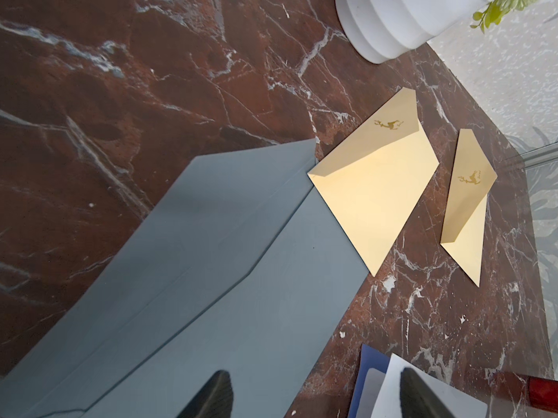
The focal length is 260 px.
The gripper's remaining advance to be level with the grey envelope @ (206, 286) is 6.6 cm.
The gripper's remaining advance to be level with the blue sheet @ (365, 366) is 9.3 cm.
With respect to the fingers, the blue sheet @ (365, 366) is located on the right.
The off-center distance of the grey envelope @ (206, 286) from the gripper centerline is 6.6 cm left.
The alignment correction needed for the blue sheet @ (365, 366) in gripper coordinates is 4.3 cm right and 11.1 cm down.
